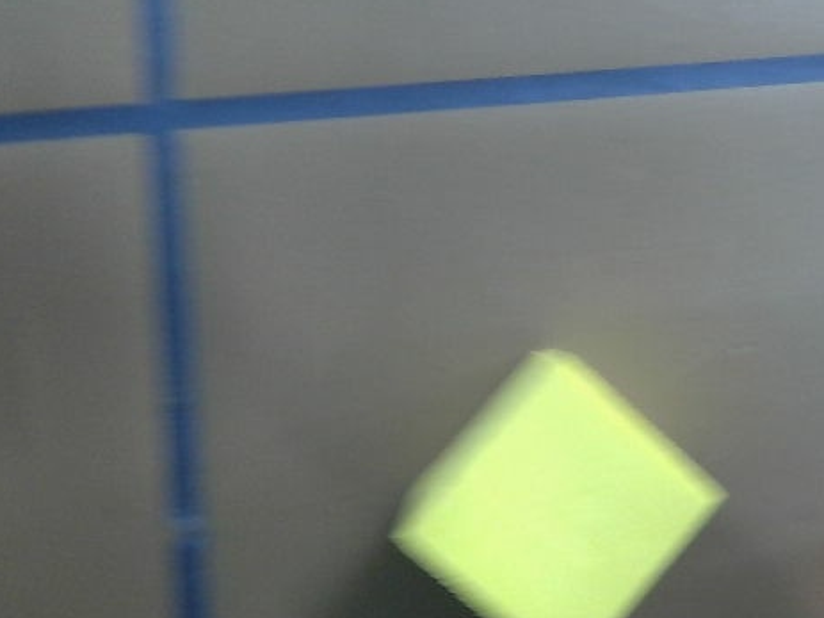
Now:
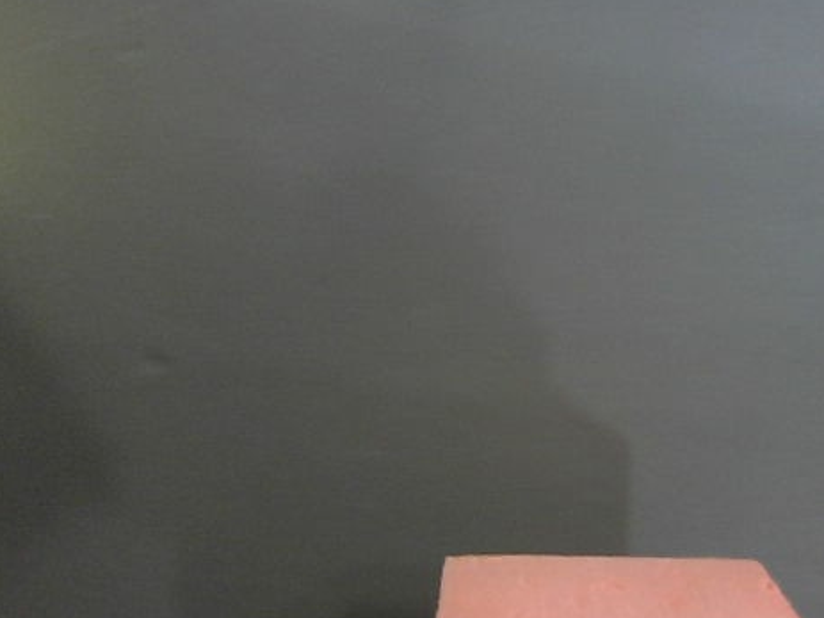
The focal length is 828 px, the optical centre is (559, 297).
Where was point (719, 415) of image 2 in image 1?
out of view
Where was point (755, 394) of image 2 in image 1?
out of view
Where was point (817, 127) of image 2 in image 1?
out of view
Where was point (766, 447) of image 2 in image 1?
out of view
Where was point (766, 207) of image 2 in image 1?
out of view
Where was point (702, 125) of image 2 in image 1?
out of view
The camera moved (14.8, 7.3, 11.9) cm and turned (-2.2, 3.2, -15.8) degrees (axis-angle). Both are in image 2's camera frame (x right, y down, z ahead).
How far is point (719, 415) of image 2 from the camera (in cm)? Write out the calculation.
Match in image 1: out of view, so can't triangulate
Depth ~ 20.4 cm
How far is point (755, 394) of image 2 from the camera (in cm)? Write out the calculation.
Match in image 1: out of view, so can't triangulate
Depth ~ 20.6 cm
